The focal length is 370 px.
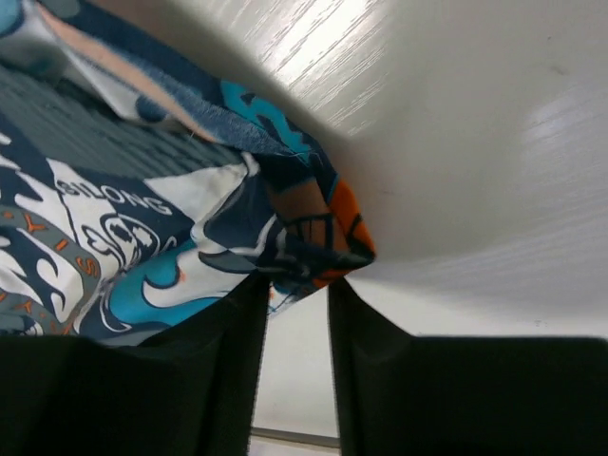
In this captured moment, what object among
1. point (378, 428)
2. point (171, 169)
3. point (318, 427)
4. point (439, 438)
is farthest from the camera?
point (318, 427)

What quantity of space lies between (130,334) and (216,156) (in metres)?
0.103

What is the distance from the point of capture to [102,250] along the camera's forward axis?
0.160m

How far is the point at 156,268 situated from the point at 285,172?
0.239 ft

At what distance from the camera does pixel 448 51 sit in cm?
8.1

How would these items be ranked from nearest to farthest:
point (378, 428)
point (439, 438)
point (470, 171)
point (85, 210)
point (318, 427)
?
point (439, 438) < point (378, 428) < point (470, 171) < point (85, 210) < point (318, 427)

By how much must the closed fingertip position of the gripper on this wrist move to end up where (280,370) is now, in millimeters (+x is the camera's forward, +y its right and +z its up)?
(104, -16, -79)

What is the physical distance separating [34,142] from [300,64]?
102 millimetres

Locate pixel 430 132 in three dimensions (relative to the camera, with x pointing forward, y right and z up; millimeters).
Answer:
(95, 30, 24)

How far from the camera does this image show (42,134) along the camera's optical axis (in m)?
0.127

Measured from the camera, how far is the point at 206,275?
138 mm

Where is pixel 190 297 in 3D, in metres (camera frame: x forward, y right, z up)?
(0.147, -0.048, -0.029)

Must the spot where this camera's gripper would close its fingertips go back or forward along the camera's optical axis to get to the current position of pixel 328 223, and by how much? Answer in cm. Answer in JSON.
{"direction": "back", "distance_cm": 3.5}

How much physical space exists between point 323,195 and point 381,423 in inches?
2.84

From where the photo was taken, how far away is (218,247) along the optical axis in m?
0.127

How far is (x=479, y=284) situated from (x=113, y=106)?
13.0 centimetres

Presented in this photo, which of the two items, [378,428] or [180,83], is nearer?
[378,428]

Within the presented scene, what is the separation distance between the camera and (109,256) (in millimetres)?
161

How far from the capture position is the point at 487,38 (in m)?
0.076

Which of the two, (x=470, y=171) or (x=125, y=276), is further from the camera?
(x=125, y=276)

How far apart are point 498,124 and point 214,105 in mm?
72

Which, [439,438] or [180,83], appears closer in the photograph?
[439,438]

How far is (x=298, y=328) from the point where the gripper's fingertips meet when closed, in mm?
62

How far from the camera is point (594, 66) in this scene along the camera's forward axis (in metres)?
0.072

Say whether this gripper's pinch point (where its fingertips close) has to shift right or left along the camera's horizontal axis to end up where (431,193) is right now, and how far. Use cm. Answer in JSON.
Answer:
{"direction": "right", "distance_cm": 4.0}

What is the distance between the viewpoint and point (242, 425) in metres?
0.092

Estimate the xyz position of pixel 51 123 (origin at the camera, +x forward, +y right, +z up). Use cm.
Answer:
(12.3, -8.7, 3.4)
